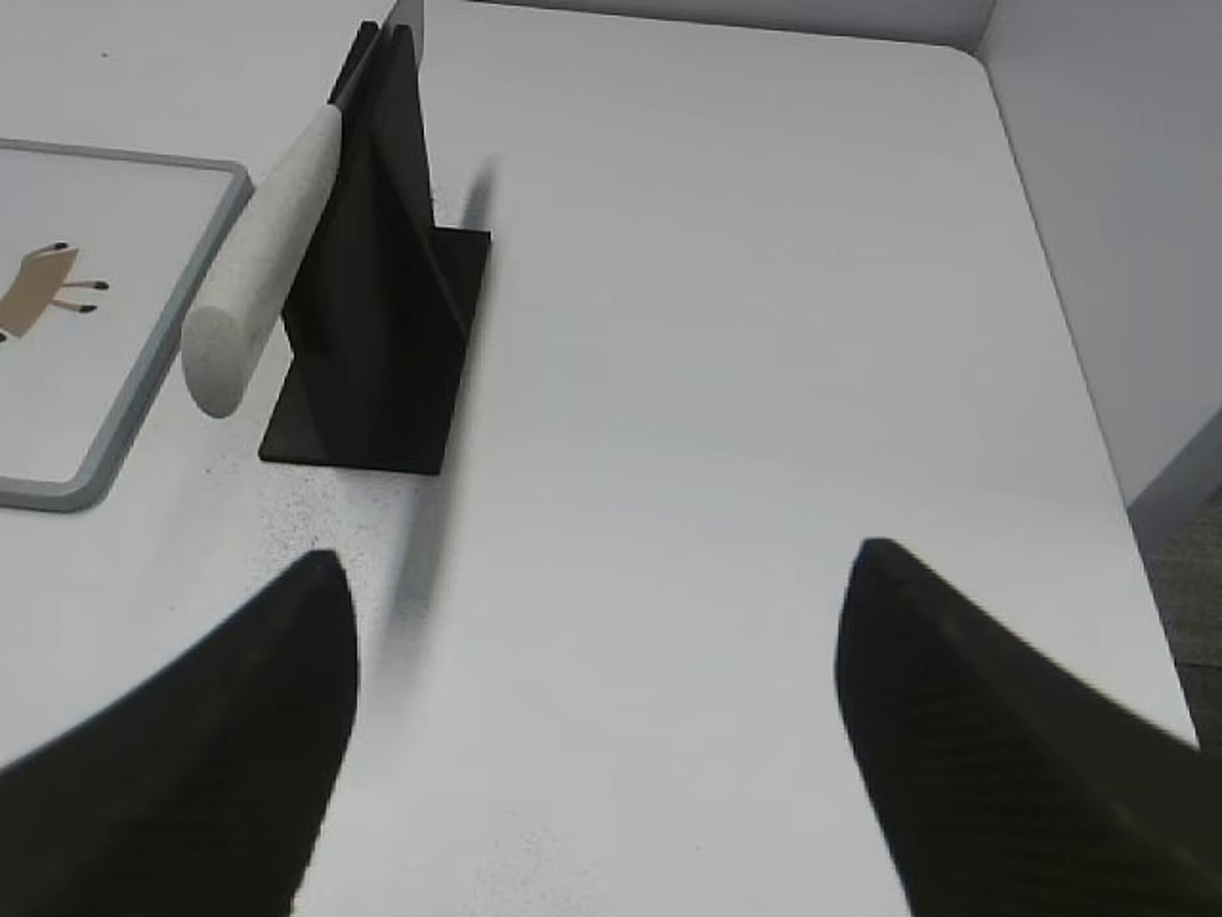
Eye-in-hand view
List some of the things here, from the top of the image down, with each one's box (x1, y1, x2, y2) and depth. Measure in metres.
black metal bookend: [260, 23, 491, 474], 0.399 m
white cylinder: [181, 105, 342, 418], 0.269 m
white tray: [0, 139, 250, 512], 0.470 m

